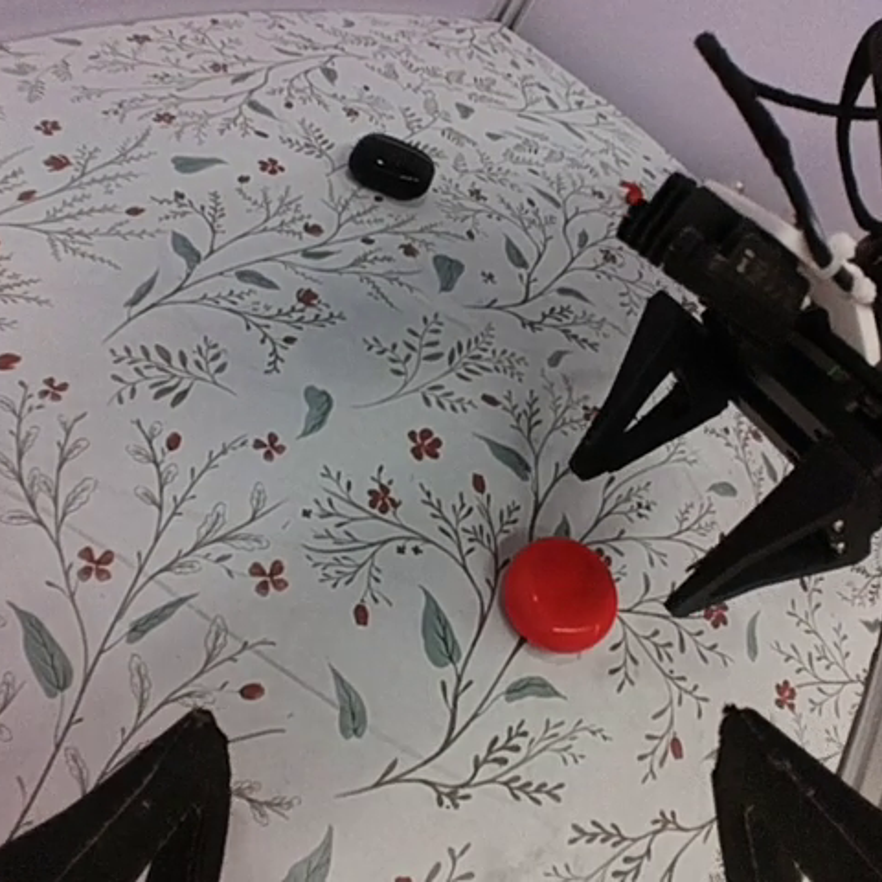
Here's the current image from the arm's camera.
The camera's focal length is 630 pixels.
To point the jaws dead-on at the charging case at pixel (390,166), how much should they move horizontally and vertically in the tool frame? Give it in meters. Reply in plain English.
The alignment correction needed for the charging case at pixel (390,166) in the gripper frame is 0.050 meters to the left and 0.080 meters up.
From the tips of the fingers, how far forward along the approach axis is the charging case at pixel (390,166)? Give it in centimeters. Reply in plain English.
Moving straight along its axis, the tool tip reaches the level of the charging case at pixel (390,166) after 32.4 centimeters.
